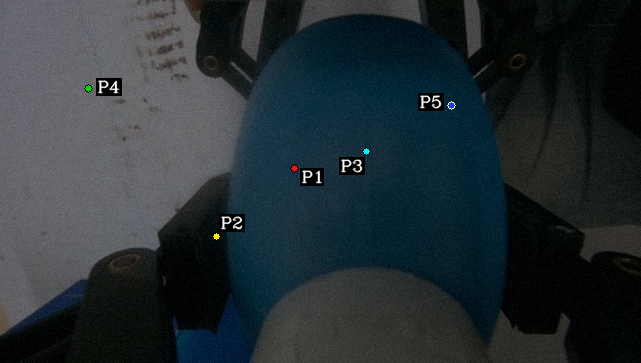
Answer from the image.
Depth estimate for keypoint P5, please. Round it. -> 7 cm.
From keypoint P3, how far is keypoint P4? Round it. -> 30 cm.
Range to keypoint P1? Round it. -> 7 cm.
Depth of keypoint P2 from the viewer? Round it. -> 8 cm.
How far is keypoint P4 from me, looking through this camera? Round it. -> 27 cm.
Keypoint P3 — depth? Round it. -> 6 cm.
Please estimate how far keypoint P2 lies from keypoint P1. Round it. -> 3 cm.
